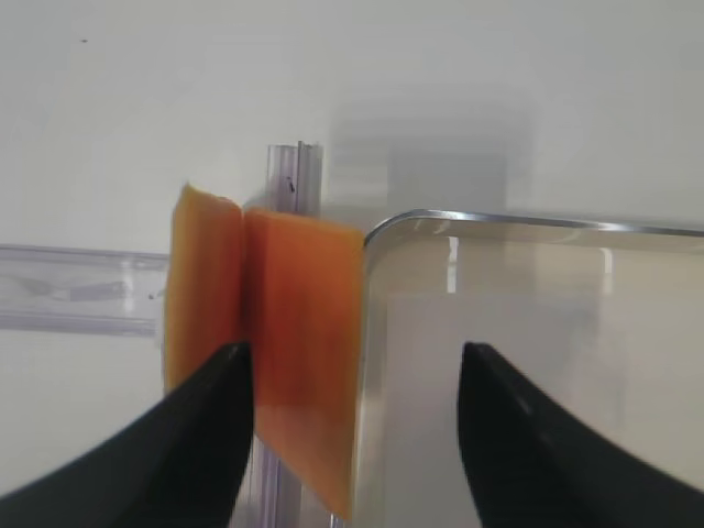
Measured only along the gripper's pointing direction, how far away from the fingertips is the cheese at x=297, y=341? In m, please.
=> 0.046 m
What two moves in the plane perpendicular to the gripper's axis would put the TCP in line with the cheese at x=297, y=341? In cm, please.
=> left by 1.8 cm, down by 2.3 cm
